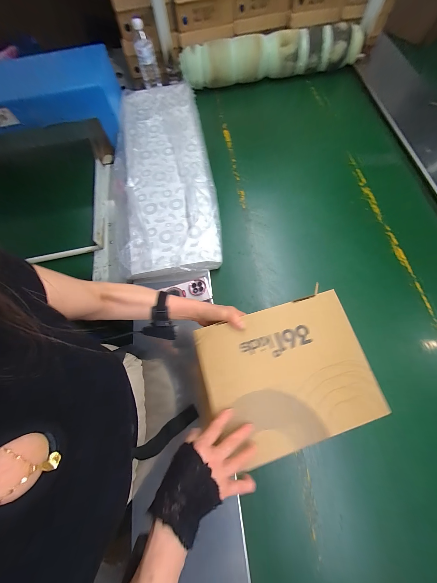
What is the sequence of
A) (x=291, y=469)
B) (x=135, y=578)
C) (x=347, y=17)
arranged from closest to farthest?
(x=135, y=578)
(x=291, y=469)
(x=347, y=17)

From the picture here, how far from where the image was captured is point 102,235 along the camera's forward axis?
0.808 metres

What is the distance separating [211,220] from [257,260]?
7.89 inches

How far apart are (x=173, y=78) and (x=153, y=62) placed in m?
0.127

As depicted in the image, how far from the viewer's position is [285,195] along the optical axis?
789mm

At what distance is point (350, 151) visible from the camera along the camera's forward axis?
32.81 inches

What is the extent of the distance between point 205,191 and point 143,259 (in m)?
0.315

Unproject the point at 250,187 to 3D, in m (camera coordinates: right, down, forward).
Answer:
(0.121, -0.397, 0.809)

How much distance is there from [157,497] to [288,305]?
355mm

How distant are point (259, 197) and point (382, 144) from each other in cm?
48.7

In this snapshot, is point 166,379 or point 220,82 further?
point 220,82

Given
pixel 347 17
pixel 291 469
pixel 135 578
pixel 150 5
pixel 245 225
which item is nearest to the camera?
pixel 135 578

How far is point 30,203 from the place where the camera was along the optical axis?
4.297ft

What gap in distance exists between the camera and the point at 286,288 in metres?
0.653

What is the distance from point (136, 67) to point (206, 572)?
1793mm

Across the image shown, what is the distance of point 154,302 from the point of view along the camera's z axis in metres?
0.421

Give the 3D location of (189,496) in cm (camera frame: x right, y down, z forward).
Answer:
(-3.7, 25.6, 26.5)

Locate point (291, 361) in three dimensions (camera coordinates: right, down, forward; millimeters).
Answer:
(136, 130, 394)

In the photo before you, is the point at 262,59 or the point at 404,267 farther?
the point at 262,59

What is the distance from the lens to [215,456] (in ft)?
0.982

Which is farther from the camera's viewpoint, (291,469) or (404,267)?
(404,267)

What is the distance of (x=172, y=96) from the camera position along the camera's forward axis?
0.922 metres

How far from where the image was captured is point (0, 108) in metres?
0.765
